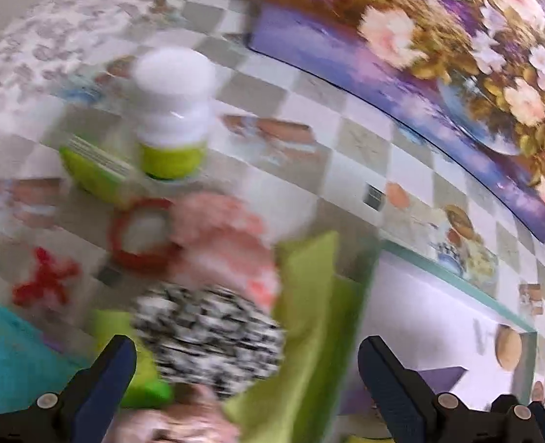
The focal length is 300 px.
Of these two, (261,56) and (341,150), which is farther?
(261,56)

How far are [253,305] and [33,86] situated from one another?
351 millimetres

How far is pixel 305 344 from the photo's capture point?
0.585 feet

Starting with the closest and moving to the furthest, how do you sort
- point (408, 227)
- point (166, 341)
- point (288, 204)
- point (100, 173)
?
point (166, 341), point (100, 173), point (288, 204), point (408, 227)

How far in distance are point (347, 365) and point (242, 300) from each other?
91mm

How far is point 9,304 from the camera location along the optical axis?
6.04 inches

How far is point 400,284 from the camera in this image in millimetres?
246

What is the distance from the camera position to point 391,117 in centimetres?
35.4

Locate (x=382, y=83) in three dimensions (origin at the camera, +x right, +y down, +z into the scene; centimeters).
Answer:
(13.8, -17.3, 32.7)

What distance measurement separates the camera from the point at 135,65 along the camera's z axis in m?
0.148

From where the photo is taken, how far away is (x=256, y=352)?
0.472 ft

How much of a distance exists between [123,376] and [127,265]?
118mm

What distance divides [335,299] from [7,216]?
28.5 centimetres

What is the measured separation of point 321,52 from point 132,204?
0.920 ft

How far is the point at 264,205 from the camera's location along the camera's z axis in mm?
247

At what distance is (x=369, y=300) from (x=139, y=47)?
1.238 feet

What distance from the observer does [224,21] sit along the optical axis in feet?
1.151

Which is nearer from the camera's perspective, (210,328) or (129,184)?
(210,328)

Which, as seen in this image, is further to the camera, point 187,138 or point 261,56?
point 261,56

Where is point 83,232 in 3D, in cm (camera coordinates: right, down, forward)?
(-14.3, 0.5, 19.5)

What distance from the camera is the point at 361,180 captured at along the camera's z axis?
288 mm

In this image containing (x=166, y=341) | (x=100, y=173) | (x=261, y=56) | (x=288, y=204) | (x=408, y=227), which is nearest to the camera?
(x=166, y=341)

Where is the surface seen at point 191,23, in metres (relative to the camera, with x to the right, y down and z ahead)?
(-0.105, -0.285, 0.346)
